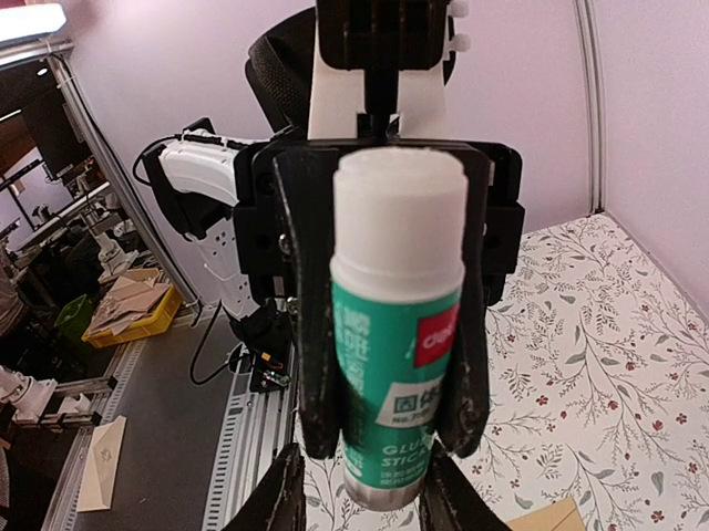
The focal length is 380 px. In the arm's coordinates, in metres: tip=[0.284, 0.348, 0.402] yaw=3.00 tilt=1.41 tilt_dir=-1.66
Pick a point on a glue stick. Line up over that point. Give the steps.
Glue stick: at (397, 270)
Going straight down, the gripper lands at: (360, 456)
Offset right in the picture ≈ 0.023 m
Offset up in the picture ≈ -0.009 m, ignoring height (the point only appears above the landing spot because of the viewpoint)
Picture right, in the arm's axes = (cos(yaw), sin(yaw)) = (cos(3.00), sin(3.00)) = (-0.990, 0.141)
Picture up, in the arm's axes = (-sin(yaw), cos(yaw)) = (-0.141, -0.990)
Move = offset right × picture right + offset up × picture up = 0.023 × (-0.990, 0.141) + (-0.009) × (-0.141, -0.990) = (-0.022, 0.012) m
Goal = tip + move = (0.284, 0.348) + (-0.022, 0.012) = (0.262, 0.360) m
Length of the move = √((-0.022)² + 0.012²) = 0.025 m
Lined up to begin with (within 0.02 m)? 0.025 ≥ 0.02, so no
